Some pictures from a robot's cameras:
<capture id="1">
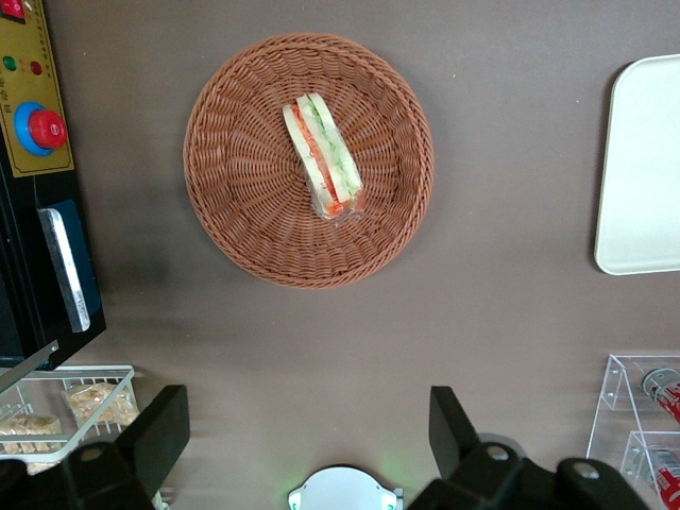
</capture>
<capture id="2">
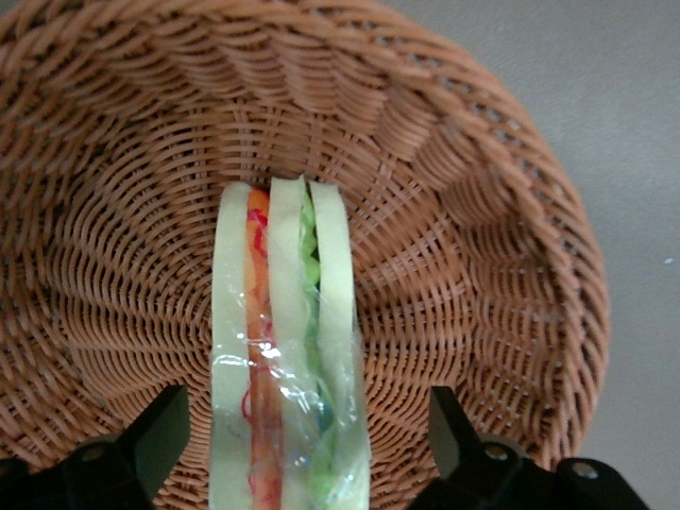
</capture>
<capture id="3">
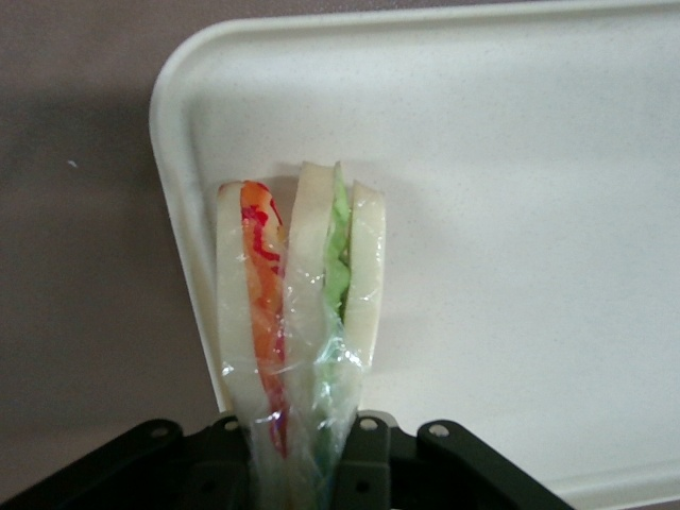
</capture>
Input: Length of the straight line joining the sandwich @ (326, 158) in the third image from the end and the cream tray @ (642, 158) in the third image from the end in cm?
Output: 39.1 cm
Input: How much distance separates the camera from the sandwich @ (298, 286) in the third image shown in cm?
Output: 11.7 cm
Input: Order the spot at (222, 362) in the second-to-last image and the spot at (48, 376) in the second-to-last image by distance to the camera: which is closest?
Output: the spot at (222, 362) in the second-to-last image
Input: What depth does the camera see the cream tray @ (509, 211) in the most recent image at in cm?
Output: 17.4 cm
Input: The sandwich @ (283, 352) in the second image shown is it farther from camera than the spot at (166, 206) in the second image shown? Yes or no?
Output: no
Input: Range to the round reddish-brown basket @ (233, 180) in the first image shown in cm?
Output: 52.7 cm
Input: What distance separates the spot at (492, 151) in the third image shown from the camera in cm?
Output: 16.3 cm
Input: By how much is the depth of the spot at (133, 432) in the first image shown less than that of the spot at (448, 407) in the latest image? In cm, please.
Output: 9.5 cm
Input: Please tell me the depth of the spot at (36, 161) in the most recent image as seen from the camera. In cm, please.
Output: 14.6 cm
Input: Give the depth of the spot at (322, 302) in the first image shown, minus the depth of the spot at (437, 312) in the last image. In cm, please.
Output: 40.7 cm
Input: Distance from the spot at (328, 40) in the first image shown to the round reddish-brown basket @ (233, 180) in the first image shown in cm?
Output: 20.3 cm
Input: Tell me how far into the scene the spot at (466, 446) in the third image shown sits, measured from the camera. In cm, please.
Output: 10.6 cm
